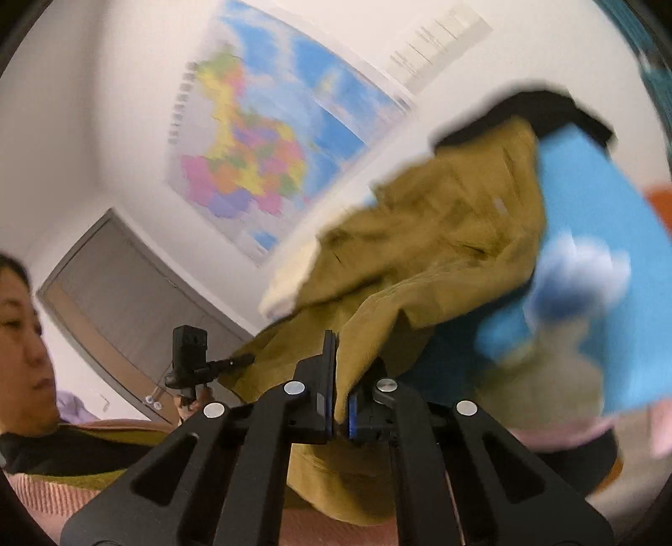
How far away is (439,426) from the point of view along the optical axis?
6.6 centimetres

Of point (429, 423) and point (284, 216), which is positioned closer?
point (429, 423)

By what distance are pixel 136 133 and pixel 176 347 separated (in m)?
1.090

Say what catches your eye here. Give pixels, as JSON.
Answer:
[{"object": "ribbed pink garment", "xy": [42, 492]}]

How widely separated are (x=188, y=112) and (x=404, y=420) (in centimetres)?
97.4

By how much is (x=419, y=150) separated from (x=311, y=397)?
59.5 centimetres

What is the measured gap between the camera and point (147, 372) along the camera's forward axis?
1259 millimetres

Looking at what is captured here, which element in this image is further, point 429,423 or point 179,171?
point 179,171

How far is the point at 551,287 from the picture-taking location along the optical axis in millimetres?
147

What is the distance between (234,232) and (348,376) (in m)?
1.051

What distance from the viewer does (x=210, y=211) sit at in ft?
3.219

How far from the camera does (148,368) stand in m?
1.271

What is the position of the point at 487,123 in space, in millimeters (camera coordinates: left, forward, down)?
(-280, 360, -279)

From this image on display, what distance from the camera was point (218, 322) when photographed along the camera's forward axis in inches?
64.38

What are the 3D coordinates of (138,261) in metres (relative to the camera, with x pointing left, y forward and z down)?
(1.336, 1.386, -0.087)

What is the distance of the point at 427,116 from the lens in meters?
0.463

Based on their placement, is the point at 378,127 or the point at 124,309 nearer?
the point at 378,127

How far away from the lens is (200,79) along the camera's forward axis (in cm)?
54.0
